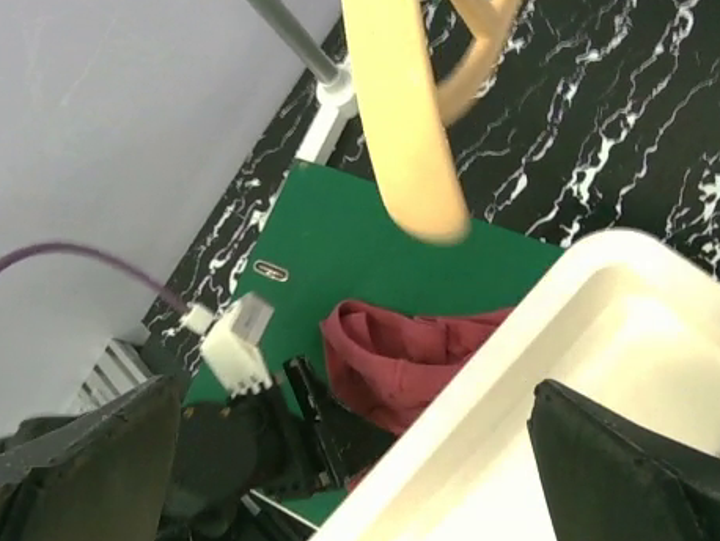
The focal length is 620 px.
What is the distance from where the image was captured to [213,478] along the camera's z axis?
13.05 inches

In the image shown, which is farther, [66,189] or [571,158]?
[66,189]

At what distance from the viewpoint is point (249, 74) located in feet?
2.50

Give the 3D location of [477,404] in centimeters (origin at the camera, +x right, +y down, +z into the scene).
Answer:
(4.7, 5.5, 24.7)

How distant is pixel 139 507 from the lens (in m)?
0.12

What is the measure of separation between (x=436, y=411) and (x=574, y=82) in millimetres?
444

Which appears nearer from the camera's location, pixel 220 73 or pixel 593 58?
pixel 593 58

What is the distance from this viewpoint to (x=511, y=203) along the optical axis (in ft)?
1.90

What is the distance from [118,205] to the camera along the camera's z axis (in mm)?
723

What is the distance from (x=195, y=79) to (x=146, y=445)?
662 millimetres

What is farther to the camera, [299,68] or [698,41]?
[299,68]

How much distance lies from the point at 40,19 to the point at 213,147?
9.22 inches

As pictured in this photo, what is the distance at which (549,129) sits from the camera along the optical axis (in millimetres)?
585

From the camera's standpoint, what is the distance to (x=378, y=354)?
1.717 ft

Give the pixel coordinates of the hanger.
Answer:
[398, 71]

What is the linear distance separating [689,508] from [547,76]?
0.59 meters

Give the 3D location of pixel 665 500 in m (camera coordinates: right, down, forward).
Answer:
(0.042, 0.031, 0.081)

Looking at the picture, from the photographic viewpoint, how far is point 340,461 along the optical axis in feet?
1.42
